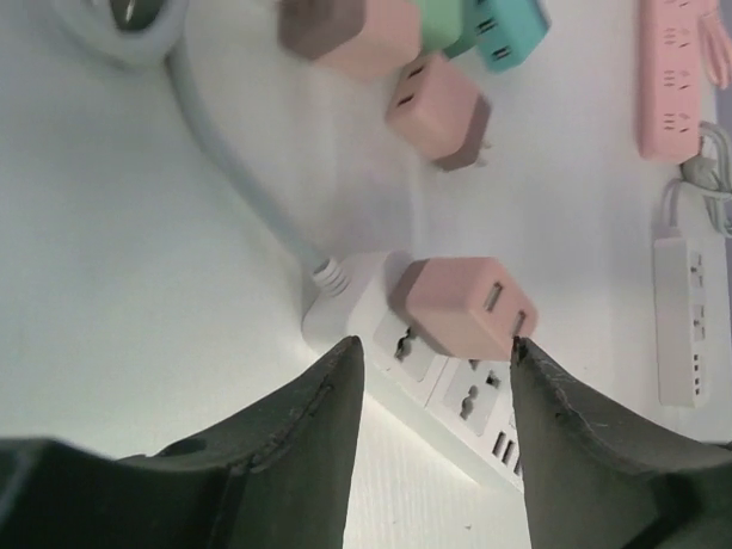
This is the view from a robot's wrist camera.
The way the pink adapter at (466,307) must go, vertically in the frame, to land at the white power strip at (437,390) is down.
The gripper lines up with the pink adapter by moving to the right.
